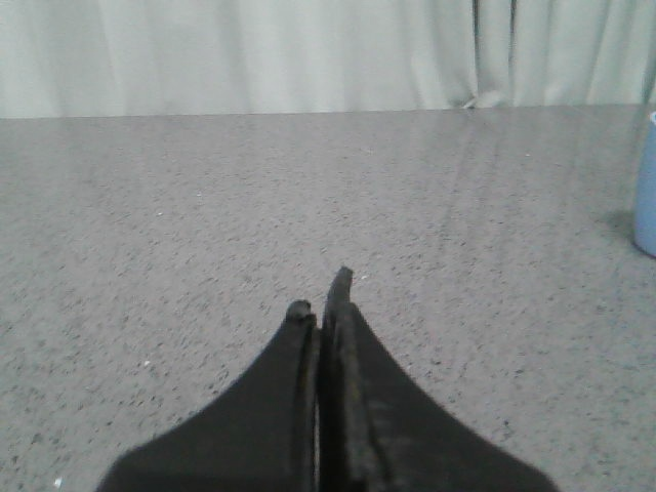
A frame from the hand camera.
1. What depth would a depth sensor at the camera report for the spot at pixel (578, 333)?
1. 16.1 centimetres
2. 32.2 centimetres
3. 4.0 centimetres
4. 8.1 centimetres
2.
2. Tell me the distance from the camera to the spot at pixel (247, 347).
1. 30.9 centimetres
2. 20.9 centimetres
1.
3. From this vantage point, how far off is the spot at pixel (290, 375)?
1. 8.4 centimetres
2. 29.0 centimetres
3. 4.5 centimetres
4. 15.6 centimetres
1.
